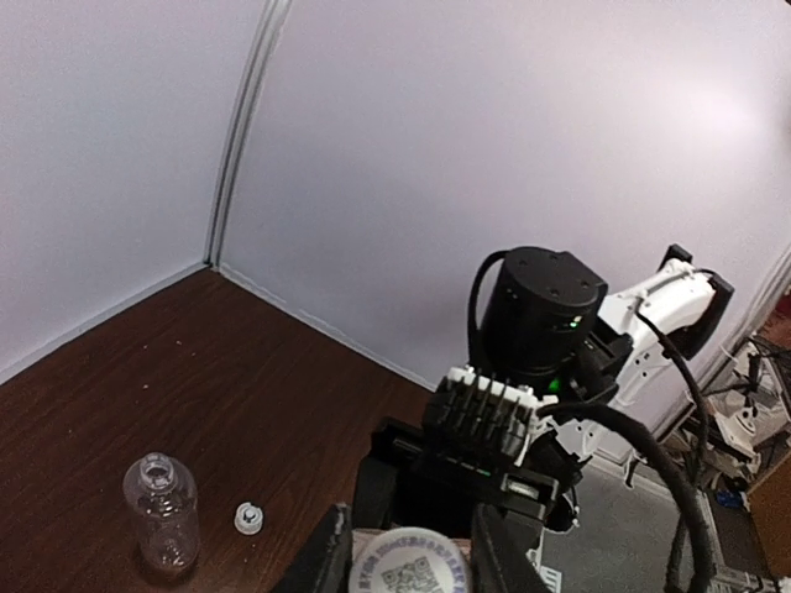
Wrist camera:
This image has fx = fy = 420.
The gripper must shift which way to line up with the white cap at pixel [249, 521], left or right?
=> left
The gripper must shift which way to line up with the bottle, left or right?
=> left
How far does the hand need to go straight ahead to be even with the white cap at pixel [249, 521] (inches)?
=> 8.3
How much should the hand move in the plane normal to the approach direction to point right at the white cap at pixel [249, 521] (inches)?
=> left: 7.3; down: 12.1
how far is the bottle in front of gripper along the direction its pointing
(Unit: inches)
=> 5.0
